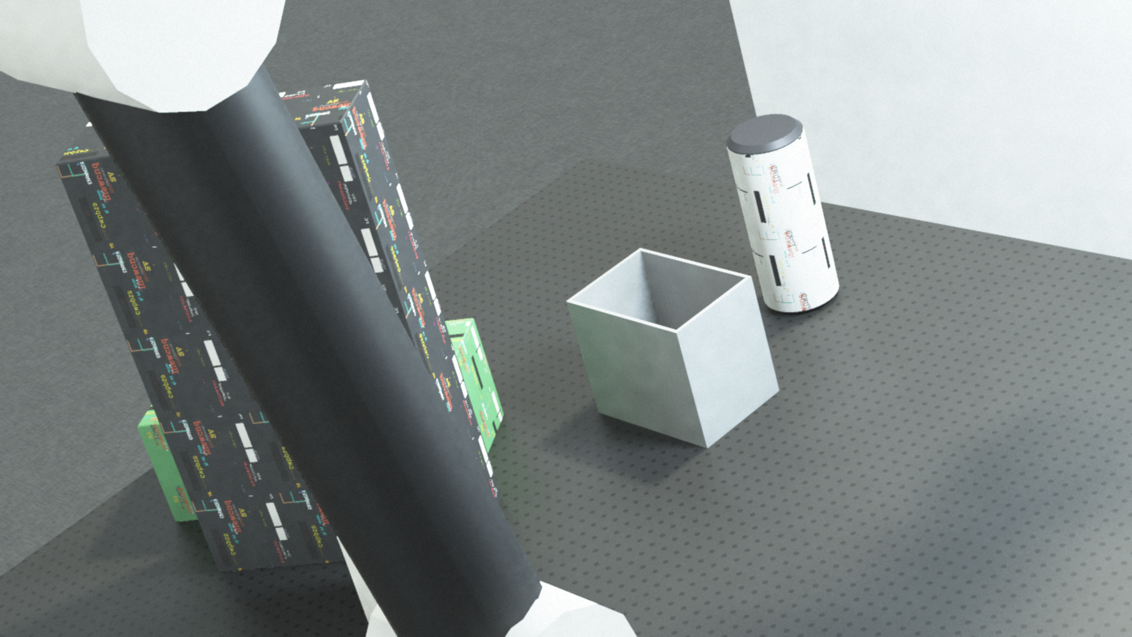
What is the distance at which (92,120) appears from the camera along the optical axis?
0.954 metres

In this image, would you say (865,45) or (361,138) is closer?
(361,138)

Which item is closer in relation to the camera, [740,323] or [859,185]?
[740,323]

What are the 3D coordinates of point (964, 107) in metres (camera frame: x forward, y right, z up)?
(1.911, 0.326, 0.172)

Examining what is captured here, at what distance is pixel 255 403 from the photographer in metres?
1.443

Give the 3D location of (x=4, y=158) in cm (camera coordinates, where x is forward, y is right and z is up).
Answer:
(485.7, -116.8, 33.2)

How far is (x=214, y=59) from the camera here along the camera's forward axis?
918mm

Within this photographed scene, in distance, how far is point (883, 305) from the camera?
1.602 m

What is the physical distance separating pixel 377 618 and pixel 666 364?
14.69 inches

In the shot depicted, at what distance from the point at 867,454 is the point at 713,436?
10.7 centimetres

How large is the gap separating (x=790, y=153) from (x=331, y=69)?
334.9cm

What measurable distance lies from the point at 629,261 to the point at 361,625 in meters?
0.311

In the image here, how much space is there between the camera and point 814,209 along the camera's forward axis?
62.53 inches

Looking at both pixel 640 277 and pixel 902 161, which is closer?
pixel 640 277

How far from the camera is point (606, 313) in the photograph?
1508 millimetres

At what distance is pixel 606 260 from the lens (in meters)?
1.761

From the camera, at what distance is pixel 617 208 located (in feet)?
6.004

